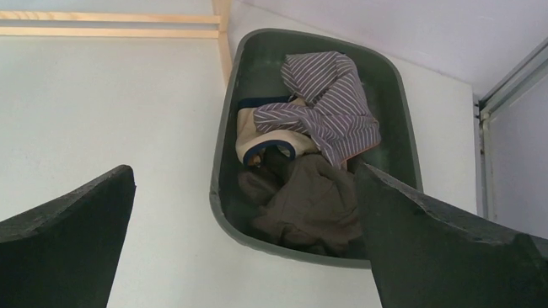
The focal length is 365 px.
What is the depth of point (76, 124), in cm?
48.3
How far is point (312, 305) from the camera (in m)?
0.40
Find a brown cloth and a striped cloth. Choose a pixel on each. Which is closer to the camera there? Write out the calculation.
Brown cloth: pixel (310, 201), depth ≈ 40.7 cm
Striped cloth: pixel (327, 101), depth ≈ 46.5 cm
Depths: 40.7 < 46.5
Closer: brown cloth
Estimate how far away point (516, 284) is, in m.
0.06
